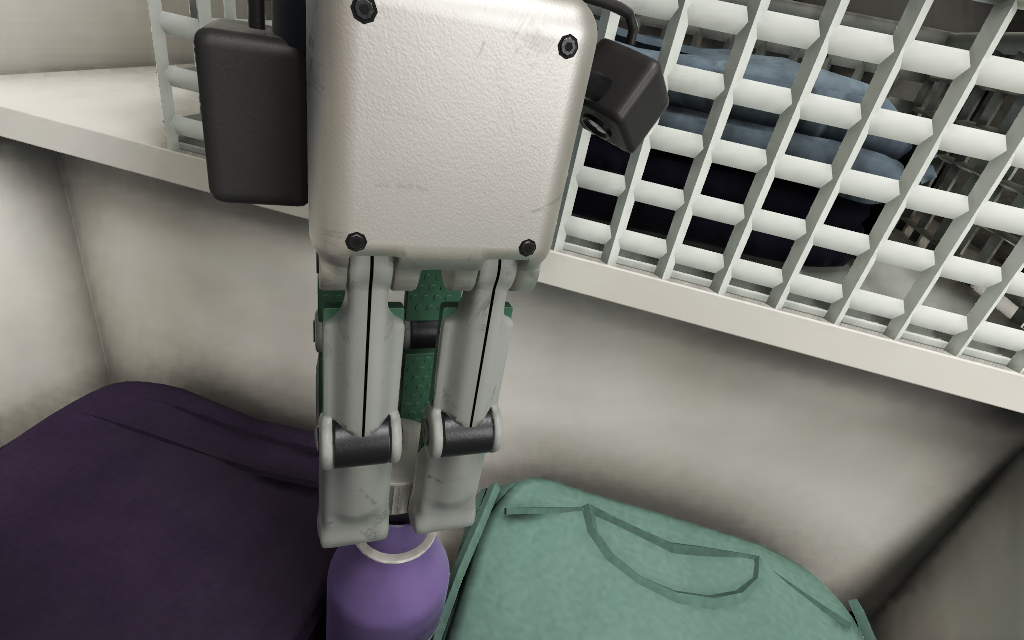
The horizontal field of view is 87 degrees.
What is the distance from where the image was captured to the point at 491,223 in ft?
0.389

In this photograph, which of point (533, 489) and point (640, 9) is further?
point (533, 489)

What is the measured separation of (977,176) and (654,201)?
0.234 m

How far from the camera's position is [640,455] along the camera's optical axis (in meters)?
0.346

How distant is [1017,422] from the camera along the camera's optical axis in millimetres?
280

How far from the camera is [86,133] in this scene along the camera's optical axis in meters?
0.271

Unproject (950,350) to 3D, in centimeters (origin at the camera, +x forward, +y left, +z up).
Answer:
(22.4, -18.1, -1.3)

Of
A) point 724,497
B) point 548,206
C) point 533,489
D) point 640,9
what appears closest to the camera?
point 548,206

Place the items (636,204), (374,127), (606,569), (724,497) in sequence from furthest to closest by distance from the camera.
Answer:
1. (724,497)
2. (606,569)
3. (636,204)
4. (374,127)

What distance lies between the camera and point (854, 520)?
0.330 m

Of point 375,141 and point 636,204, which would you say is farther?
point 636,204

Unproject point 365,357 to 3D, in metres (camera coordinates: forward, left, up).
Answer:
(0.133, 0.036, -0.009)

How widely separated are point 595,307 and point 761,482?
15.4 cm

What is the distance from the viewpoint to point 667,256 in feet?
0.762

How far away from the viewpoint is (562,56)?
0.105m

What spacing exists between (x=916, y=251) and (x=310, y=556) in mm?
313

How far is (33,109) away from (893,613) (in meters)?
0.576

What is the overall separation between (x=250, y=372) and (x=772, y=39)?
373 mm

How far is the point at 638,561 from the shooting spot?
0.291 meters

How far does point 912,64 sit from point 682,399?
194 mm

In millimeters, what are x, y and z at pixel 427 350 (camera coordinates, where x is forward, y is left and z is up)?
(204, 32, -11)

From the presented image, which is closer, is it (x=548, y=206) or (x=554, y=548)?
(x=548, y=206)

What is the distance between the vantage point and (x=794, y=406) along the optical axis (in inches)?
12.01
